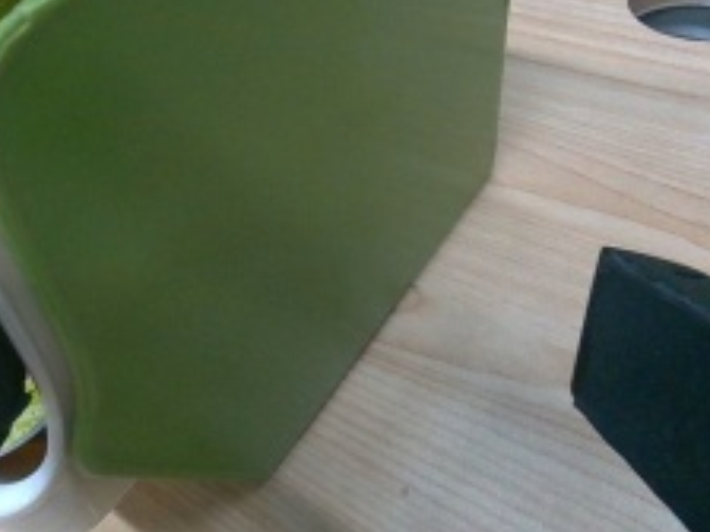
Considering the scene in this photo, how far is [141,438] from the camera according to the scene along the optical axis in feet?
0.359

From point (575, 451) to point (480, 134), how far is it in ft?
0.280

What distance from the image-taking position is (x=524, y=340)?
0.186 m

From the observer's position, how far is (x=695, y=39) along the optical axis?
27.8 cm

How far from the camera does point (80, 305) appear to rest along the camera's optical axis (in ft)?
0.270

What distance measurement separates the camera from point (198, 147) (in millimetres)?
94

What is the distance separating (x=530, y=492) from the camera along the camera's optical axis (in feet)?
0.529

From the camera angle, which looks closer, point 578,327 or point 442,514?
point 442,514

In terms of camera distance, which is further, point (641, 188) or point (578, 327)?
point (641, 188)

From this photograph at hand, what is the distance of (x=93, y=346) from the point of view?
0.088 meters

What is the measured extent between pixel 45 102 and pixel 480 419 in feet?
0.435

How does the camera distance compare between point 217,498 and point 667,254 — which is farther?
point 667,254

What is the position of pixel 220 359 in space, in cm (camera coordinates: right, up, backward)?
(-2.4, -1.7, -12.2)

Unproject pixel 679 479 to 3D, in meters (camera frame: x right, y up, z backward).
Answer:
(0.035, -0.024, -0.084)

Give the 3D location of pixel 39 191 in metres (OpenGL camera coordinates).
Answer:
(-0.035, 0.008, -0.072)

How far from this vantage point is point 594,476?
0.535 feet

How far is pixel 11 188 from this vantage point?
0.225 ft

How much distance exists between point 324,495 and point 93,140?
0.112 metres

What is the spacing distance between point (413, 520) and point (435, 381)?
36 millimetres

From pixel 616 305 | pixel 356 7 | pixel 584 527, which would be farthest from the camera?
pixel 584 527

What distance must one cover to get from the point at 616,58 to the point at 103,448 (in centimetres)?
22.2

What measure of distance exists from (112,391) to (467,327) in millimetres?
112

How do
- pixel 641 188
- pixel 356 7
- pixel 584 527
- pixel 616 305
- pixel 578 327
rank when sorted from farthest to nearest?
pixel 641 188, pixel 578 327, pixel 584 527, pixel 356 7, pixel 616 305
